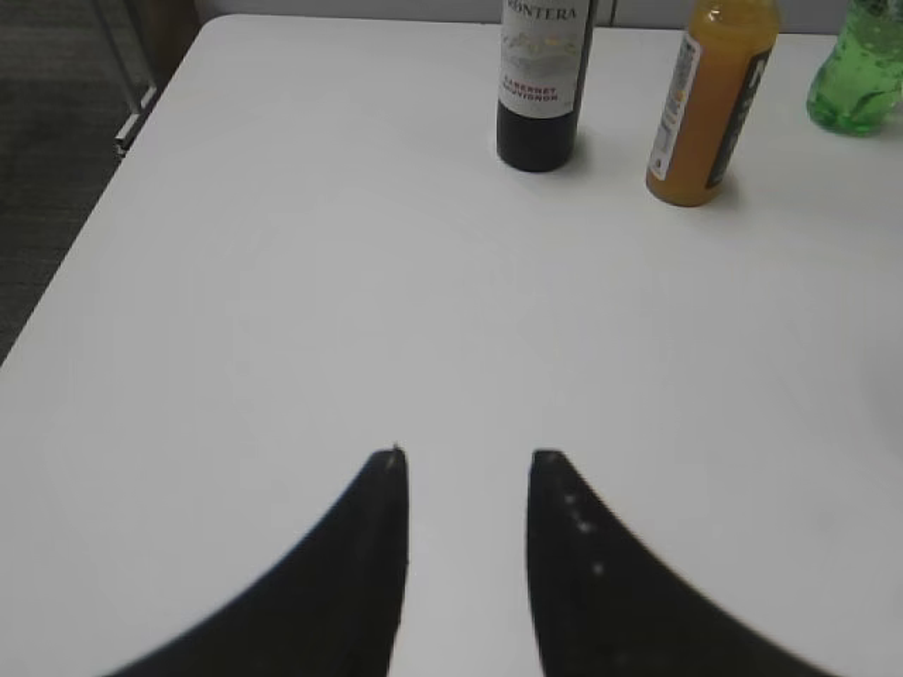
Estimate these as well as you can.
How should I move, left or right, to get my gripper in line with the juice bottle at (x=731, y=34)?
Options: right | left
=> right
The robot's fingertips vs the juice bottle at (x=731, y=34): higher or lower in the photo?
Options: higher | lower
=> lower
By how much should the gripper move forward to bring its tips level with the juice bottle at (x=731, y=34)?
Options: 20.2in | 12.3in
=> 12.3in
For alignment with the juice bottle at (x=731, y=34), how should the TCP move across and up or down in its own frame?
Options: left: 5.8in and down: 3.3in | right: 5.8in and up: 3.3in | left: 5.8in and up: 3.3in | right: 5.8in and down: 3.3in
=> right: 5.8in and up: 3.3in
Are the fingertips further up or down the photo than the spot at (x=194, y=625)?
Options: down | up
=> up
